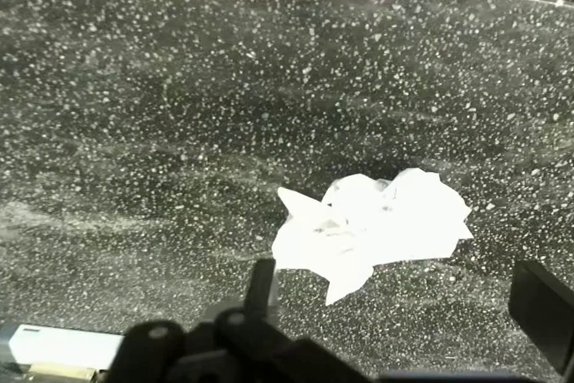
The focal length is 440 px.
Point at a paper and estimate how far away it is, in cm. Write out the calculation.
Position in the image: (406, 226)
Edges: (272, 251), (466, 218)
Size in the image = √((466 − 272)² + (251 − 218)²) = 197 px
Physical size ≈ 13.3 cm
Distance from the camera = focal length × physical size / size in the image = 440 × 13.3 / 197 = 29.7 cm
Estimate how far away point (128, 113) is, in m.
0.279
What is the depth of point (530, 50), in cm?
24.6
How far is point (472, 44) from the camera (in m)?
0.245
